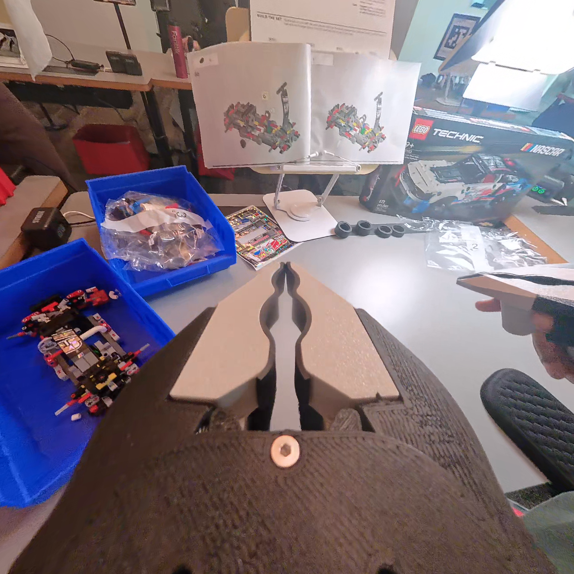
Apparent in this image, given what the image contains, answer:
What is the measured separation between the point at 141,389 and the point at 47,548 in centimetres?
3.0

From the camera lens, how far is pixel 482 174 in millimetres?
631

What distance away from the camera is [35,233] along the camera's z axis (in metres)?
0.474

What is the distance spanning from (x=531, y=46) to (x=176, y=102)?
7.836 feet

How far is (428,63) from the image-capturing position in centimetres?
389.2

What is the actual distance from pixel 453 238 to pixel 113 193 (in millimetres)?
880

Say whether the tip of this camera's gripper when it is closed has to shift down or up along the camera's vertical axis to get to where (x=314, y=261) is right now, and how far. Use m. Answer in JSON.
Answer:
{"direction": "up", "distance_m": 0.048}

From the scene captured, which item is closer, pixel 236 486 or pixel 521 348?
pixel 236 486

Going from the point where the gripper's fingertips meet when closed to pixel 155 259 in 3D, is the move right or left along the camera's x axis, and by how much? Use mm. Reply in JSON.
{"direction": "left", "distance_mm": 243}

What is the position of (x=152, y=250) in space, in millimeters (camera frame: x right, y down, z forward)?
(-250, -69, 447)

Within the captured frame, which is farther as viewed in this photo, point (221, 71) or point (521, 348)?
point (521, 348)

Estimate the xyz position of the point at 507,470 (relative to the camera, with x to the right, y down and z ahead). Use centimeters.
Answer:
(33.0, 27.5, 36.1)

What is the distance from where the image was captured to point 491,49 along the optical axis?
1.731 ft

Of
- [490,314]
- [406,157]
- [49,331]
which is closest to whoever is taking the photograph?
[49,331]

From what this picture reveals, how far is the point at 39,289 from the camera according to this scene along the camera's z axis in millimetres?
400

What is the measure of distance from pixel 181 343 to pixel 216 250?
0.408 metres

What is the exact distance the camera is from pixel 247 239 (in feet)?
1.995

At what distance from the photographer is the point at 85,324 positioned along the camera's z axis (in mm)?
397

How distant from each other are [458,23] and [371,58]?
297.5cm

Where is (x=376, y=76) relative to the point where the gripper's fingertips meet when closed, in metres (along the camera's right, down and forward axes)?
(0.185, -0.423, 0.347)

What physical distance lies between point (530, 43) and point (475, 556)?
0.855 metres

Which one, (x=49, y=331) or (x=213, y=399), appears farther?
(x=49, y=331)

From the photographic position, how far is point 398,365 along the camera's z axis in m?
0.073

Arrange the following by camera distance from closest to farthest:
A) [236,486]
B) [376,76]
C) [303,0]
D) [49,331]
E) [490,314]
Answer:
[236,486], [49,331], [303,0], [376,76], [490,314]

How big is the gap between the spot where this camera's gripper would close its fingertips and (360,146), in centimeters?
53.2

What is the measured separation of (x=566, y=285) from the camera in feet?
0.702

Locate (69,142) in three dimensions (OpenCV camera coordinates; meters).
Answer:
(-1.976, -1.315, 2.191)
